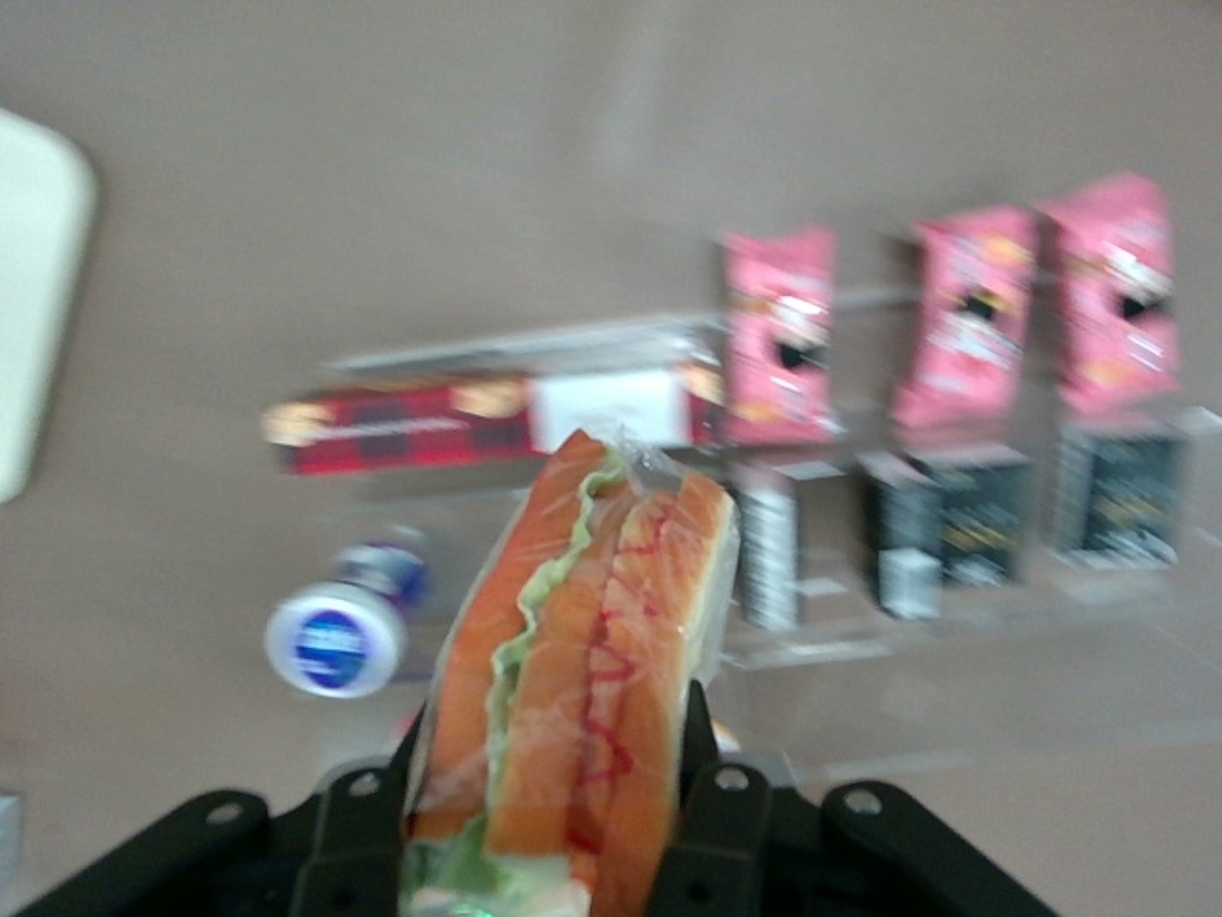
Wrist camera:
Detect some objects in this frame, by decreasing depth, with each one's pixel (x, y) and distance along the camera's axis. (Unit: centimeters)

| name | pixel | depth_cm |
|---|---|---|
| white plastic object | [46, 184] | 47.3 |
| pink snack bag | [779, 323] | 41.8 |
| pink snack bag | [1114, 255] | 41.2 |
| pink snack bag | [978, 272] | 40.8 |
| dark green box | [1117, 495] | 38.1 |
| dark green box | [984, 486] | 37.9 |

